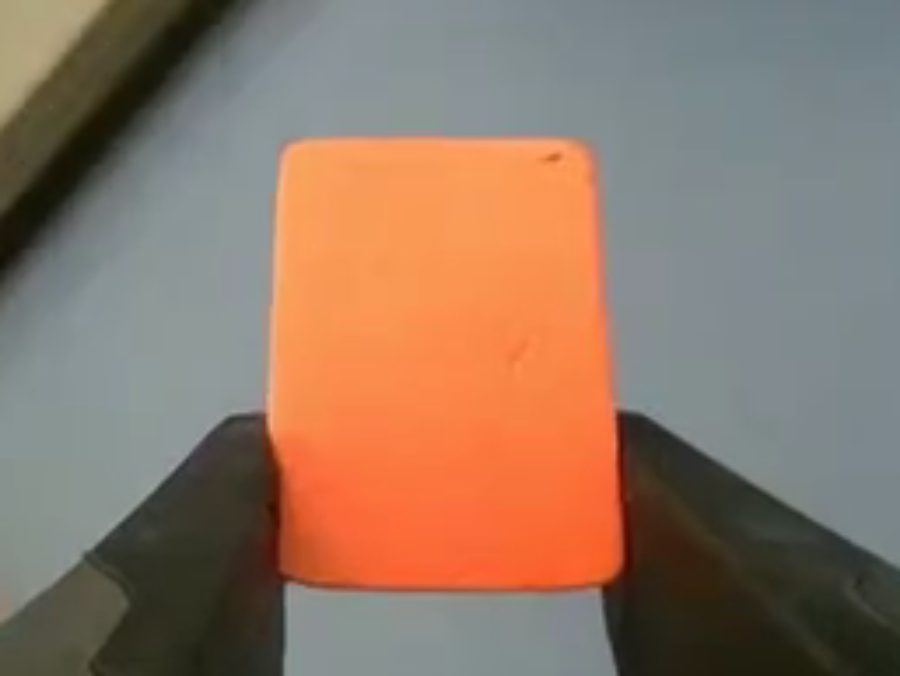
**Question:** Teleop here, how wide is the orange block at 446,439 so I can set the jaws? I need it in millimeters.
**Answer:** 30 millimeters

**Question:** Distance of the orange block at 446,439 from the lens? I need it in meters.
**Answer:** 0.099 meters

